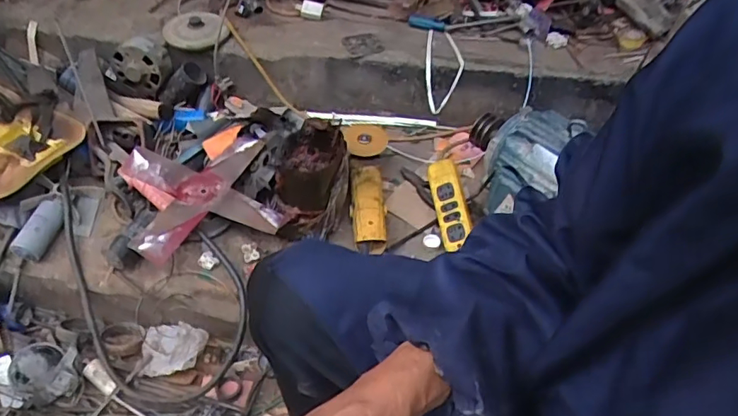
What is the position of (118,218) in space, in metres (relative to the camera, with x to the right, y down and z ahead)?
(-0.486, 0.021, 1.023)

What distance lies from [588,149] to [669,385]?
16.5cm

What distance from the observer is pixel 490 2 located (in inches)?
48.76

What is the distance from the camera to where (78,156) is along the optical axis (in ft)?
3.557

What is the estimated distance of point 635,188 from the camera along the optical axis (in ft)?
0.941

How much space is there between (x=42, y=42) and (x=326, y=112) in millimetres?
724

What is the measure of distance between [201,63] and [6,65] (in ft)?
1.484

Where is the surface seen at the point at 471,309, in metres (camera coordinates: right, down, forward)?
(0.070, 0.070, 0.362)

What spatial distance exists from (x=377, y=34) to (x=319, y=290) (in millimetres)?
879

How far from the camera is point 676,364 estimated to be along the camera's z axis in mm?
259

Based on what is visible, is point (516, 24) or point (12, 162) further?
point (516, 24)

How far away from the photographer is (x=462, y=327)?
354 mm

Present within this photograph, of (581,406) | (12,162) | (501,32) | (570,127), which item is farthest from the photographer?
(501,32)

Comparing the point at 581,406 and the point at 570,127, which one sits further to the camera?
the point at 570,127

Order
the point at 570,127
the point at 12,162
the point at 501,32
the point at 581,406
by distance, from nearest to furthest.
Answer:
1. the point at 581,406
2. the point at 570,127
3. the point at 12,162
4. the point at 501,32

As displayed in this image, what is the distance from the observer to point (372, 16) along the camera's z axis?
4.276ft

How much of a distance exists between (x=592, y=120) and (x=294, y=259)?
0.880 m

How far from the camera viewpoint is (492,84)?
1134 millimetres

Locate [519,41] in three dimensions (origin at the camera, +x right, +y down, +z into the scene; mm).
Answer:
(335, -372, 1178)

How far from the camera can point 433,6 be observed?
3.971ft

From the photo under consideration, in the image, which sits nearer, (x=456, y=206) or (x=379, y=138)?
(x=456, y=206)

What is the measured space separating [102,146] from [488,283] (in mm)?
943

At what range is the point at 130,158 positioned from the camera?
3.368 ft
